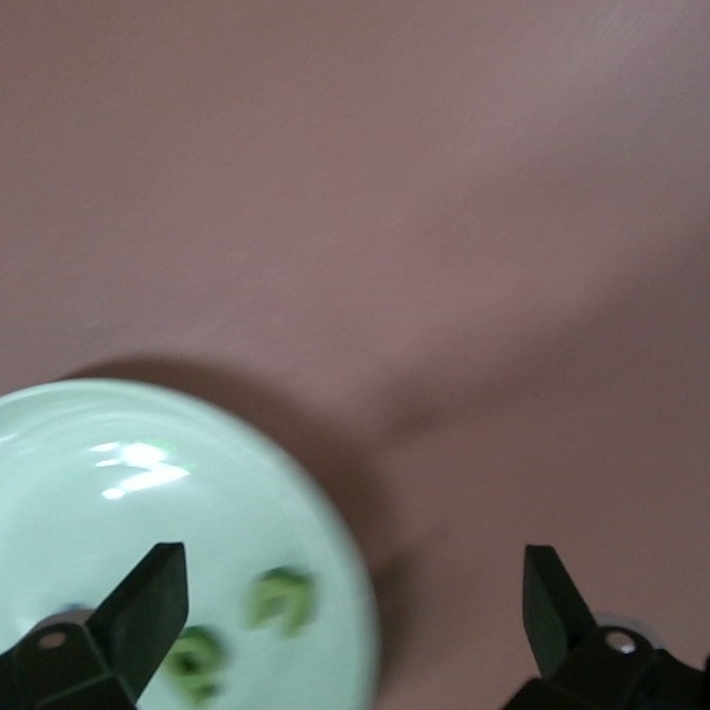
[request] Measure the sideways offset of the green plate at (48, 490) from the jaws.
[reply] Left 13.4cm
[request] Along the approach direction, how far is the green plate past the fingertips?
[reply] 7.6cm
